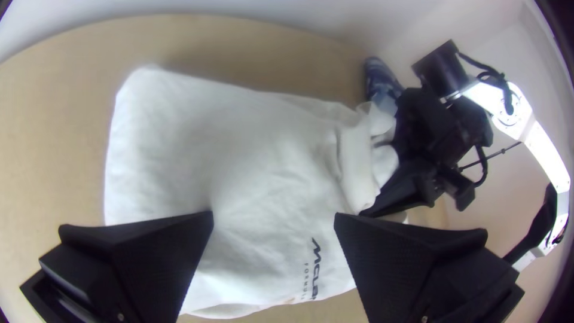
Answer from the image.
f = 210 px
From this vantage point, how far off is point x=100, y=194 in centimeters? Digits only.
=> 12.3
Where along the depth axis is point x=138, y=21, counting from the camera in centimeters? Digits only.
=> 18.2
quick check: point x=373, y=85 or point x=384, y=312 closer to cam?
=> point x=384, y=312
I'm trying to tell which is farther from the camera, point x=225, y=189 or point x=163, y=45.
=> point x=163, y=45
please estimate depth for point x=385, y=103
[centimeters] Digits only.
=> 31.6
